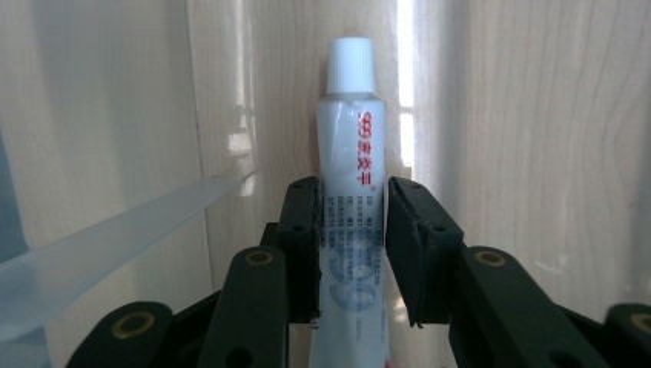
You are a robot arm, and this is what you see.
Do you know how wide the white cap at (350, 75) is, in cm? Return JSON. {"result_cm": 1.1}
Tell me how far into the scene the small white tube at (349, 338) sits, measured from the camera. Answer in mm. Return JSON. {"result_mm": 91}
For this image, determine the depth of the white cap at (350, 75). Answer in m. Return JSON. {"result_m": 0.086}
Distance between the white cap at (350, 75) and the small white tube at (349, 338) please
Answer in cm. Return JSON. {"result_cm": 7.0}
